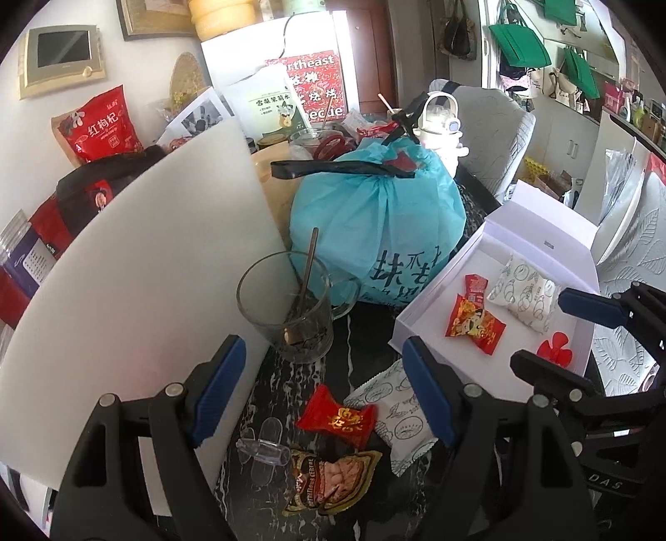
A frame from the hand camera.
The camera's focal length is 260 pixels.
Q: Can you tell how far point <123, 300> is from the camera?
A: Maybe 125 millimeters.
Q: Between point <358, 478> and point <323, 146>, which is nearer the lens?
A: Point <358, 478>, by the look of it.
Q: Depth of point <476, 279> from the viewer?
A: Close to 311 millimeters.
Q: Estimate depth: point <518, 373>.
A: It's about 101 millimeters away.
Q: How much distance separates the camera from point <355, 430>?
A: Depth: 207 millimeters.
